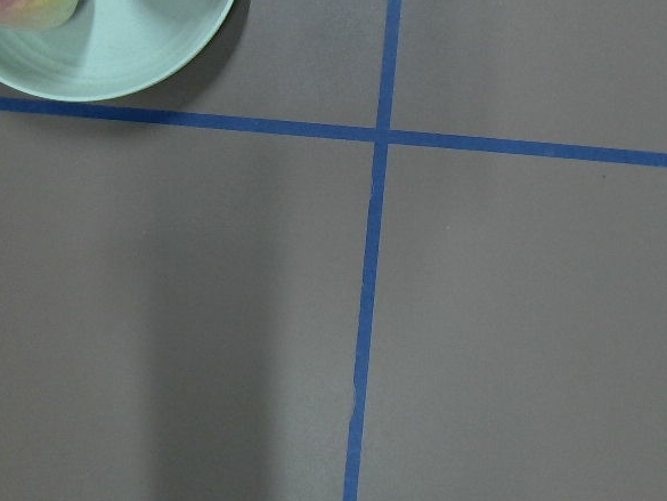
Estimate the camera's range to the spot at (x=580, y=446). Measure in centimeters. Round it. About 39 cm from the camera.
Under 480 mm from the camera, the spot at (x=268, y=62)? yes
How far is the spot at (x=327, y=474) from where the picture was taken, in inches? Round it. The spot at (x=327, y=474) sits about 15 in away.
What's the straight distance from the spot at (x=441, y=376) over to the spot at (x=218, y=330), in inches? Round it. Close to 7 in.
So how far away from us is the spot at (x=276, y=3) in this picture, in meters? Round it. It's 0.38 m away.
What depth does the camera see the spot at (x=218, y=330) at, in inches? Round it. The camera is 15 in from the spot at (x=218, y=330).
